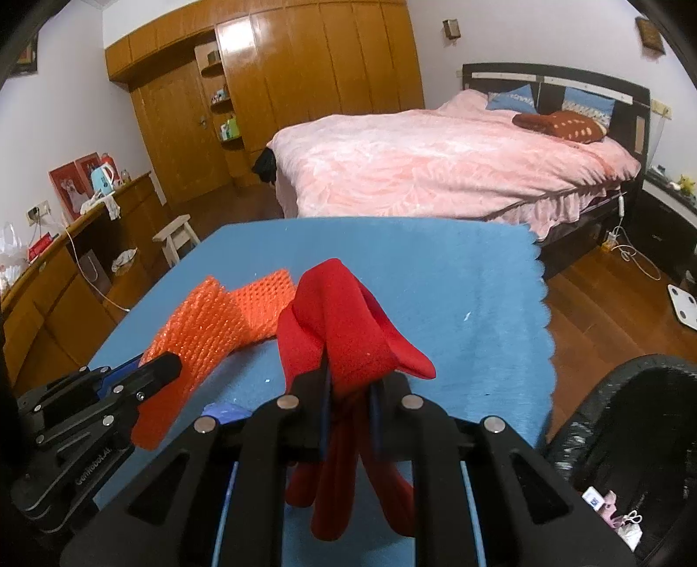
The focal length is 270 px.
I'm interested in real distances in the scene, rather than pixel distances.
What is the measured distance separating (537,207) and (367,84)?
2809mm

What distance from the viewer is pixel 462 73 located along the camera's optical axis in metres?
1.939

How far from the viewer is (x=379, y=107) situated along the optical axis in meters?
2.715

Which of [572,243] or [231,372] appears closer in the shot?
[231,372]

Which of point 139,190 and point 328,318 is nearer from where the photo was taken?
point 328,318

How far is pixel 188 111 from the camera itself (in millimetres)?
2395

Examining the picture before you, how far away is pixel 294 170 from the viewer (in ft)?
2.234

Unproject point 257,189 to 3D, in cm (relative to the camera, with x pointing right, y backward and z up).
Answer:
(-96.7, -261.2, 99.3)

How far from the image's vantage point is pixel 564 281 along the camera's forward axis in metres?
0.852

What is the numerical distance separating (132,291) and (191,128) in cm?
255.7

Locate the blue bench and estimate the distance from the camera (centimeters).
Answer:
(457,284), 27.3 centimeters

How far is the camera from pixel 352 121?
4.755 feet

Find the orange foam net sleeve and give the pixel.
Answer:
(208, 335)

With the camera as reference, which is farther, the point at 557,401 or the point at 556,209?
the point at 556,209

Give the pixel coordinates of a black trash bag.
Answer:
(632, 393)

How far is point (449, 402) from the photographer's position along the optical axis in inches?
6.97

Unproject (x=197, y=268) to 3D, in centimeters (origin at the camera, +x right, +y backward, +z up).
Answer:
(-26.3, -41.5, 2.6)

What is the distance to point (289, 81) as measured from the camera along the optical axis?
7.315 ft

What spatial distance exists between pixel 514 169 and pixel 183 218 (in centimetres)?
190.4

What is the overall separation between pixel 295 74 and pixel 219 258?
2853 millimetres
